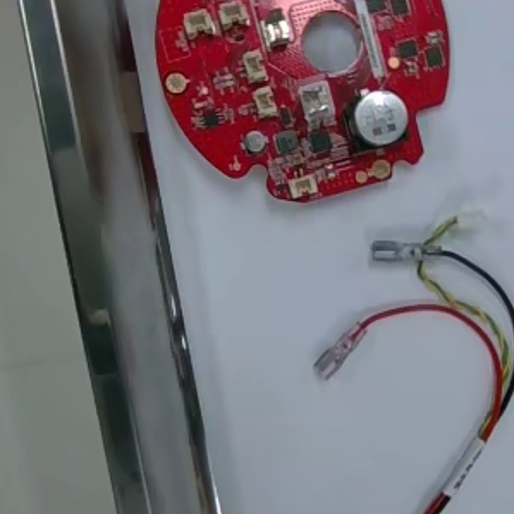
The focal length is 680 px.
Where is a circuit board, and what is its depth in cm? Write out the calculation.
Location: (229, 50)
Edge pixels: (162, 81), (442, 9)
Size in pixels = sqrt((442 - 162)**2 + (81 - 9)**2) = 289 px
Physical size ~ 8.9 cm
Depth = focal length * physical size / size in pixels = 680 * 8.9 / 289 = 20.9 cm
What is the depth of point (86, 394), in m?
0.244
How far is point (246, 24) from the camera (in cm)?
20.5
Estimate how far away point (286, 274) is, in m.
0.230
